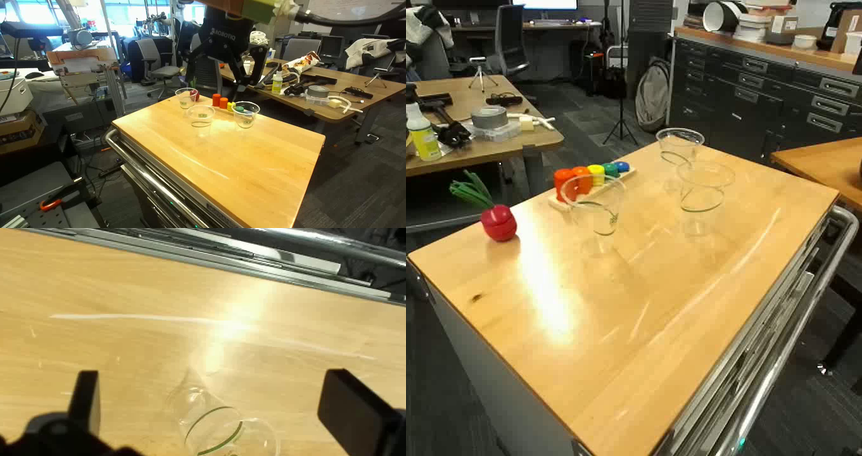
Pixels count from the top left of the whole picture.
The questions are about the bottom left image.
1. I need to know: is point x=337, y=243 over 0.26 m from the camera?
Yes.
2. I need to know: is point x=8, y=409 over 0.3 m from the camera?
Yes.
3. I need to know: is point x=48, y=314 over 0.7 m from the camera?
No.
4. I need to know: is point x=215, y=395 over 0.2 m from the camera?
Yes.
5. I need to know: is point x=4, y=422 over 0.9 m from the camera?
No.
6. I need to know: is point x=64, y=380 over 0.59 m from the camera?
No.
